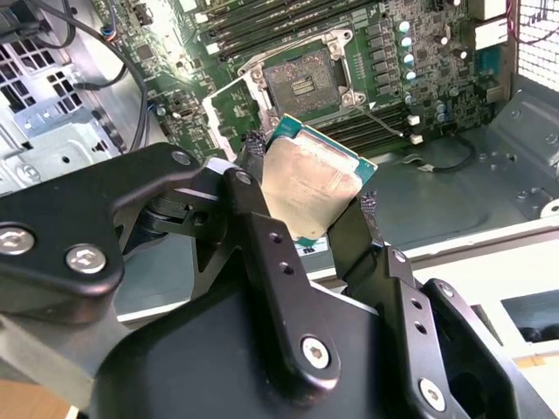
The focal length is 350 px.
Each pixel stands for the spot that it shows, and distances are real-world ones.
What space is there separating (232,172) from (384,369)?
2.77 inches

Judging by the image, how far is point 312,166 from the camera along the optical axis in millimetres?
138

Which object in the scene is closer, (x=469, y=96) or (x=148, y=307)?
(x=148, y=307)

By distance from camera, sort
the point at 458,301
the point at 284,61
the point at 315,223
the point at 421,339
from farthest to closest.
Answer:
the point at 284,61
the point at 315,223
the point at 458,301
the point at 421,339

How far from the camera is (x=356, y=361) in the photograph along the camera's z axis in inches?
2.89

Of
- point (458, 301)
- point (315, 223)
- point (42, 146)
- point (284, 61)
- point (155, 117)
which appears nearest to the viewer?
point (458, 301)

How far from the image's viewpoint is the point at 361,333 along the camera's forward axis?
0.082 metres

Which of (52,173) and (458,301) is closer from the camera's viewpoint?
(458,301)

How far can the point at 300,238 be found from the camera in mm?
161

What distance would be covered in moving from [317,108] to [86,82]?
222mm

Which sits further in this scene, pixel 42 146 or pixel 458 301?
pixel 42 146

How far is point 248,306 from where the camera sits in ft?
0.237

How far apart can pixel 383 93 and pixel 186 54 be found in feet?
0.580

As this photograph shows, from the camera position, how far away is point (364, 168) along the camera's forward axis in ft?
0.466

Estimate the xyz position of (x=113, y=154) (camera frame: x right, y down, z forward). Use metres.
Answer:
(-0.129, -0.042, 0.270)

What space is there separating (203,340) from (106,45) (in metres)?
0.307

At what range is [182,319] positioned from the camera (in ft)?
0.206

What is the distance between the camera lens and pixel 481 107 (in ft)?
1.044

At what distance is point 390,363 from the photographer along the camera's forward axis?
0.075 metres

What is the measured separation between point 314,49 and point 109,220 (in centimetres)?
26.8

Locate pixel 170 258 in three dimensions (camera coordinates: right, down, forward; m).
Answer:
(-0.102, 0.049, 0.330)

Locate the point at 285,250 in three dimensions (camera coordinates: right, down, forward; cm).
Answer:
(0.2, 1.0, 8.5)

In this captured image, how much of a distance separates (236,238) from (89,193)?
3.6 centimetres
